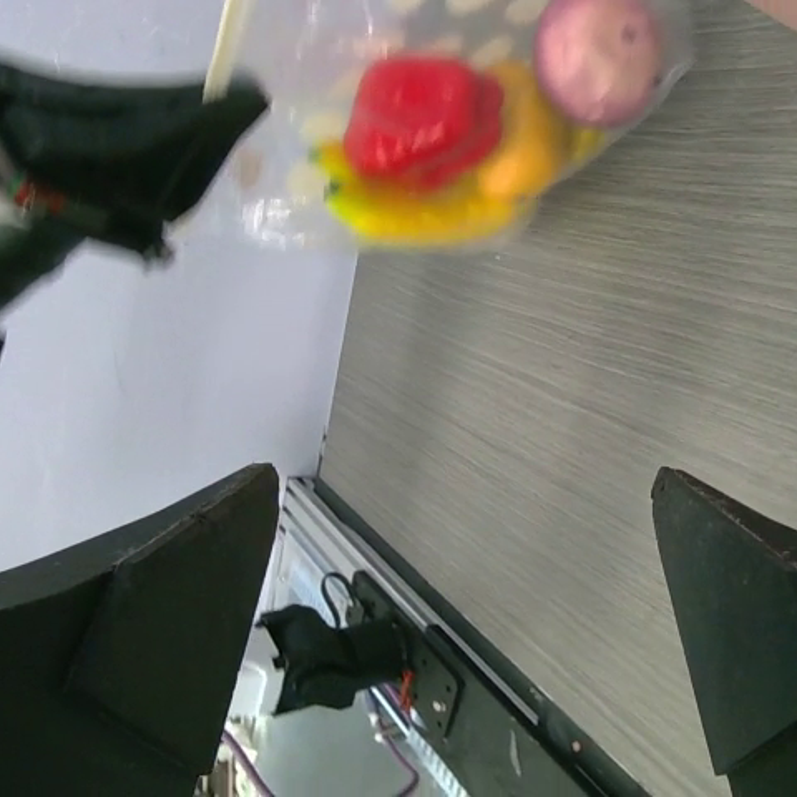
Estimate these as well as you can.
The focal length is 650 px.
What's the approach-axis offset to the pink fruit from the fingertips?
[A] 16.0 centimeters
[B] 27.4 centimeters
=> [B] 27.4 centimeters
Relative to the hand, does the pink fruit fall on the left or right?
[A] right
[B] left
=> [A] right
